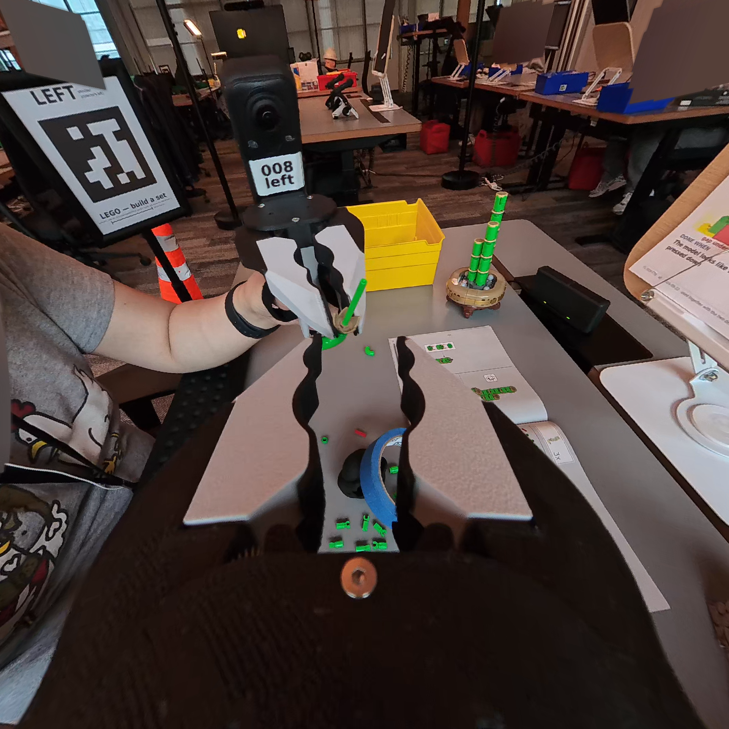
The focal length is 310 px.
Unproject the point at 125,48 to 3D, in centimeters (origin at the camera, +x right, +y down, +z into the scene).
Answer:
(-382.5, -506.5, 489.5)

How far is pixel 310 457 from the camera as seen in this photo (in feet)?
0.249

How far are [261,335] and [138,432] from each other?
0.257m

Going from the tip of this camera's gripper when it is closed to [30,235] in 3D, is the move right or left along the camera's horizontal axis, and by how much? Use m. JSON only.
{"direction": "left", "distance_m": 1.900}

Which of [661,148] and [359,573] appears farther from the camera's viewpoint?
[661,148]

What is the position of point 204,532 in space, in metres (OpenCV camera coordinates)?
(-0.032, 0.033, 0.061)

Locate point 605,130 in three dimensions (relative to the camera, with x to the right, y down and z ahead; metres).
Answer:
(1.407, -1.365, 1.786)

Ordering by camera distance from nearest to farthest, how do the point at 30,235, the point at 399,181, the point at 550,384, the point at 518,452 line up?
the point at 518,452 → the point at 550,384 → the point at 30,235 → the point at 399,181

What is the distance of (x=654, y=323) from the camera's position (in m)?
0.503

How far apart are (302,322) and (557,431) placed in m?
0.333

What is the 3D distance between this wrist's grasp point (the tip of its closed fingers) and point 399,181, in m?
3.792

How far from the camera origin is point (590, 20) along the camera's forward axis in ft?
15.987

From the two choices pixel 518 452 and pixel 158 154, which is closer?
pixel 518 452

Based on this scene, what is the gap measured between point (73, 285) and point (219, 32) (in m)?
7.074

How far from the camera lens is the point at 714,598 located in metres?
0.261

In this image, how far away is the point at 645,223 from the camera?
6.343 feet

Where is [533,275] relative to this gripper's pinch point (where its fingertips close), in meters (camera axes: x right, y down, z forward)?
(0.347, -0.169, 0.471)

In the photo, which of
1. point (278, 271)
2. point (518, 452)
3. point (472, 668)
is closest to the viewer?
point (472, 668)

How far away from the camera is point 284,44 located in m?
4.891

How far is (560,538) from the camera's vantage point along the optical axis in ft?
0.194

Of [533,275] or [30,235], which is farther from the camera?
[30,235]

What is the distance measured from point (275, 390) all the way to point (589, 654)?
0.088 m

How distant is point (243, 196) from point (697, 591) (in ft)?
13.519

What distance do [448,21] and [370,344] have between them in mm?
5281

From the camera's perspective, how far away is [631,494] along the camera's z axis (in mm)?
323

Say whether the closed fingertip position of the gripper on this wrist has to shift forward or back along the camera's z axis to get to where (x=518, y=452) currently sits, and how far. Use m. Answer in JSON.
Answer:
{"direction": "back", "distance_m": 0.076}

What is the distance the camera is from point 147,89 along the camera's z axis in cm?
243.2
